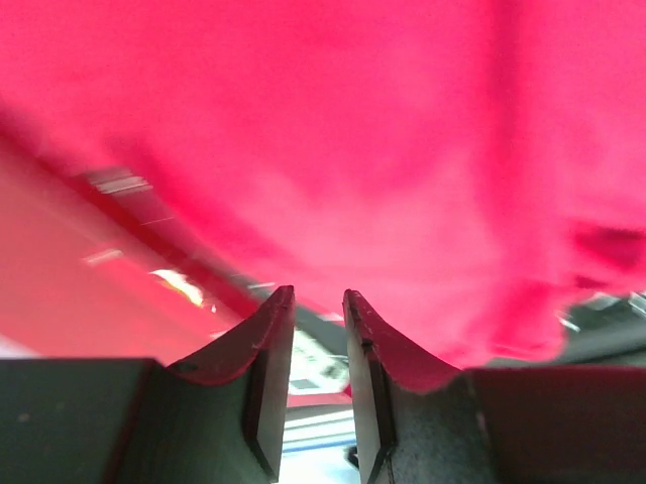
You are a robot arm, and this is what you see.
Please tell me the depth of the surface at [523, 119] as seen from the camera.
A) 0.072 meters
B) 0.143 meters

B) 0.143 meters

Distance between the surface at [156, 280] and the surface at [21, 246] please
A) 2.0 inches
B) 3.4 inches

B) 3.4 inches

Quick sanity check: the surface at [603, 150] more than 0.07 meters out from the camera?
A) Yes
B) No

A) Yes

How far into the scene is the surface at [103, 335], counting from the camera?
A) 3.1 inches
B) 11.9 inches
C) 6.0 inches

B) 11.9 inches

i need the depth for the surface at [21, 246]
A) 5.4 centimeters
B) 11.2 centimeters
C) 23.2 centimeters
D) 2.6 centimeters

C) 23.2 centimeters

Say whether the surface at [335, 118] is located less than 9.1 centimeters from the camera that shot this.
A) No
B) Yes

A) No

